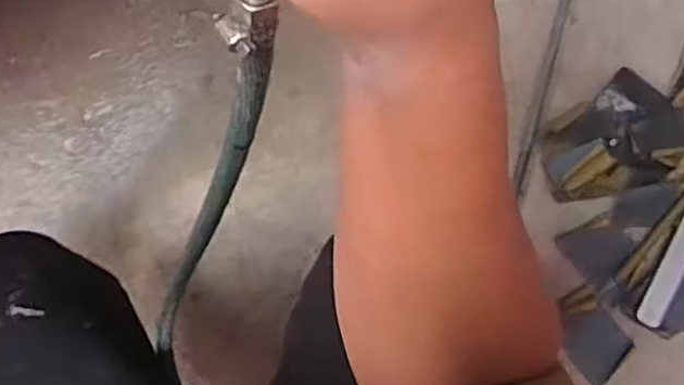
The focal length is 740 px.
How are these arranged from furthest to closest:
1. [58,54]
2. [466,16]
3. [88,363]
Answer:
1. [58,54]
2. [88,363]
3. [466,16]

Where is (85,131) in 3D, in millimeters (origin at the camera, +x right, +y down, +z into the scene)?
(-286, -68, 851)

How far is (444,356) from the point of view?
0.952 feet

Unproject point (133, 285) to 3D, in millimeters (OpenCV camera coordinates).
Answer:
(-233, 105, 846)

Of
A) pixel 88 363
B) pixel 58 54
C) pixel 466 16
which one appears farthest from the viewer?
pixel 58 54

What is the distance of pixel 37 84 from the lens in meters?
0.848

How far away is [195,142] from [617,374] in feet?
1.863

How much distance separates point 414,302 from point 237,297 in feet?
2.002

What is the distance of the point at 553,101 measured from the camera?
0.890 meters

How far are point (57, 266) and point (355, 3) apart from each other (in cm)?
54.4

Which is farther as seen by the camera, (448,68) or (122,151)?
(122,151)

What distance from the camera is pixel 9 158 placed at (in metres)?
0.856

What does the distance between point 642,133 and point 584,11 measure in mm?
164

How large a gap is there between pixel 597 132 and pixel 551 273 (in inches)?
7.04

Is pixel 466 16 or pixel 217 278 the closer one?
pixel 466 16

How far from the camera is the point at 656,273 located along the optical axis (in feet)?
2.819

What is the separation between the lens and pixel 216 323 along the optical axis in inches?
34.33

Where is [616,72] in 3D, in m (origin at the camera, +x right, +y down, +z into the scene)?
(0.334, -0.147, 0.878)

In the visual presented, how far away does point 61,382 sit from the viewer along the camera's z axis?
56.9cm

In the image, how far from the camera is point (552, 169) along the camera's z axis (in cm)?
86.6

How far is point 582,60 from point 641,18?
0.088m

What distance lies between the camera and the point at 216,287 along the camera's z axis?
0.866 metres

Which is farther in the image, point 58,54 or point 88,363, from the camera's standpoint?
point 58,54
